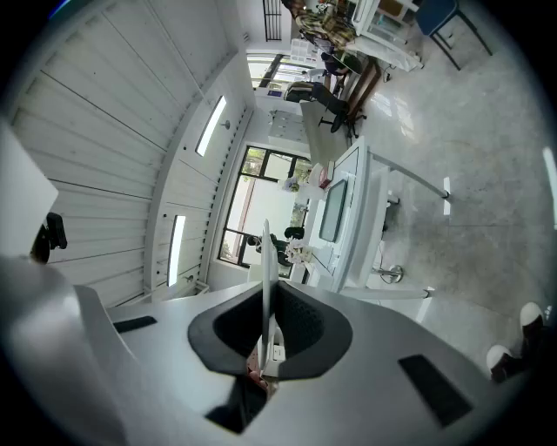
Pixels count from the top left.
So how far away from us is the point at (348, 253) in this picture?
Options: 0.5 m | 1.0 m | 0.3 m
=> 0.5 m
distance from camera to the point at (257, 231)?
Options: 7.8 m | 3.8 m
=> 3.8 m
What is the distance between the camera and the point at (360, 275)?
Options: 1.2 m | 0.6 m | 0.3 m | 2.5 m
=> 0.6 m
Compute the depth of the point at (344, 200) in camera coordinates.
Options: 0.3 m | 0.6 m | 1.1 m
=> 0.6 m
